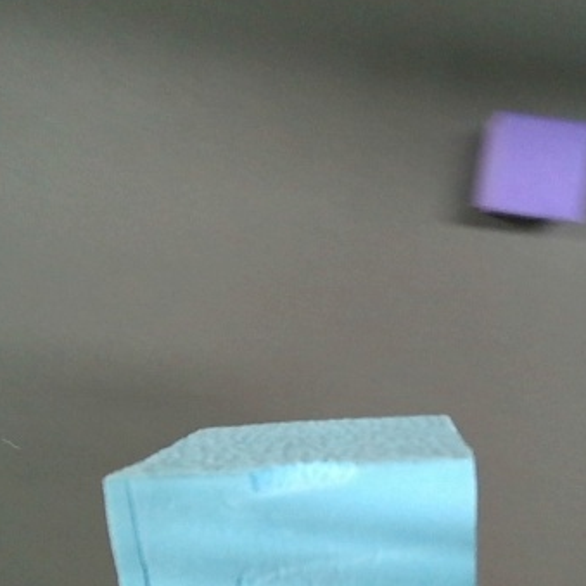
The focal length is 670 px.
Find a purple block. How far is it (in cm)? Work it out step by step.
Pixel: (536, 168)
Edge pixels: (530, 217), (544, 117)
Span in the image = √((544 − 530)² + (217 − 117)²) = 101 px
Physical span ≈ 6.2 cm
Distance = focal length × physical span ÷ span in the image = 670 × 6.2 ÷ 101 = 41.1 cm
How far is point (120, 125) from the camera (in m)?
0.493
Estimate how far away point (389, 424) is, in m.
0.163
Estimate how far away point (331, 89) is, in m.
0.481
